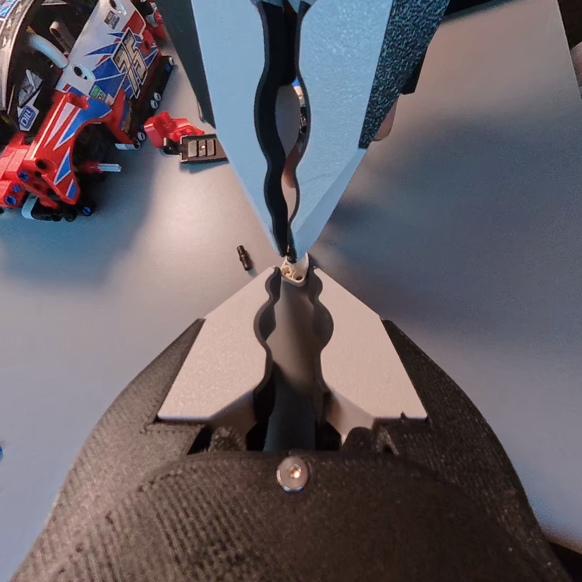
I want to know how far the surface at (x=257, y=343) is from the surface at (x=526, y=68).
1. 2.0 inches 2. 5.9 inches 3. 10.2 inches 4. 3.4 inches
3.
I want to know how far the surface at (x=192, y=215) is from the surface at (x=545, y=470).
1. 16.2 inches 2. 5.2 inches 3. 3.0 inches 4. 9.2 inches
4.
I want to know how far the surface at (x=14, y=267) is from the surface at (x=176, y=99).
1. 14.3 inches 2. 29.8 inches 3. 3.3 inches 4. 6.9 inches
4.
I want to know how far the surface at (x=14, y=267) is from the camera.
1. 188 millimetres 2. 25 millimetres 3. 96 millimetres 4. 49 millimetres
1.
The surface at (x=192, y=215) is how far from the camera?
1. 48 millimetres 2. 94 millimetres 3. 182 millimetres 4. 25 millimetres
3.
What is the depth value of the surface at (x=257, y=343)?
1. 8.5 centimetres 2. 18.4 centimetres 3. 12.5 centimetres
1.
